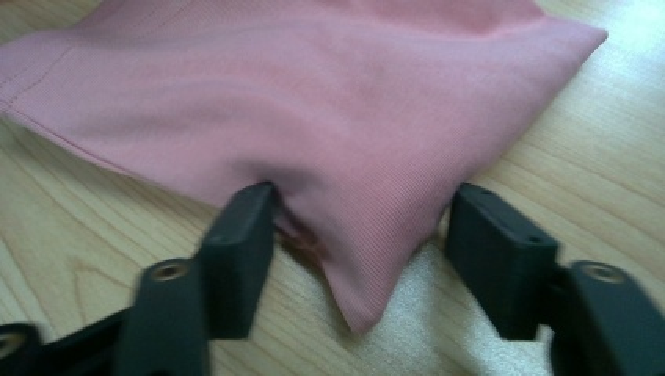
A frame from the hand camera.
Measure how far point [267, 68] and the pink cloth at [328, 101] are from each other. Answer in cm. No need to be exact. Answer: 2 cm
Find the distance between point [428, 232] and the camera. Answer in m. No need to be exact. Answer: 0.09 m
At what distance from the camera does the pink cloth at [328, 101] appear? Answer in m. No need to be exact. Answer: 0.10 m
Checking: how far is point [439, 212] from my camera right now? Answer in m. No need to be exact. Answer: 0.09 m
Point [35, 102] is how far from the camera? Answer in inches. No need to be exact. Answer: 4 in
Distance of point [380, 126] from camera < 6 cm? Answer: Nope
